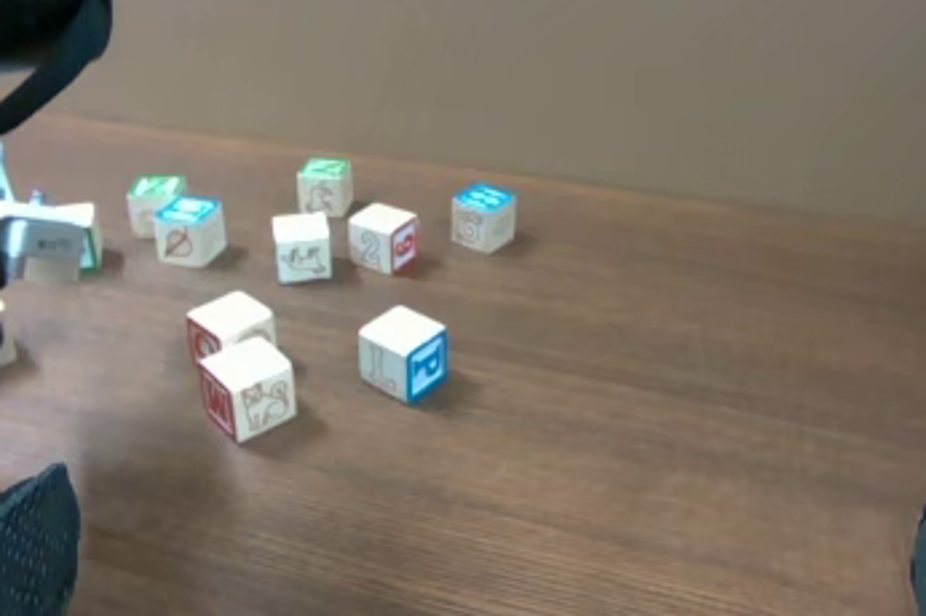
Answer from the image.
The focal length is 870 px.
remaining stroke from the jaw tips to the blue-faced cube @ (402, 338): 26 cm
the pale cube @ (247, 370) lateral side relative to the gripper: left
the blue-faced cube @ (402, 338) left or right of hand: left
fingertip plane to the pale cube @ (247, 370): 24 cm
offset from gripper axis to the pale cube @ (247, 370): left 11 cm, down 15 cm
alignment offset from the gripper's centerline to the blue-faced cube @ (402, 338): left 5 cm, down 15 cm
